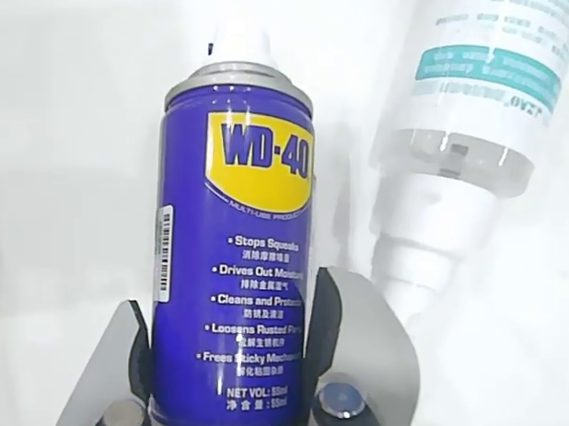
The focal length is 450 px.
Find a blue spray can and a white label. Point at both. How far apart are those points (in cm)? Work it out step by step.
Blue spray can: pixel (232, 250), depth ≈ 10.8 cm
White label: pixel (500, 9), depth ≈ 10.2 cm
Gap across the image ≈ 8.6 cm
Depth gap = 10.8 - 10.2 = 0.6 cm
Straight-line distance = √(gap across the image² + depth gap²) = √(8.6² + 0.6²) = 8.6 cm
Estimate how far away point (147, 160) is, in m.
0.170
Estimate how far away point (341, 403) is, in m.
0.081
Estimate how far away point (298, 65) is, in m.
0.153
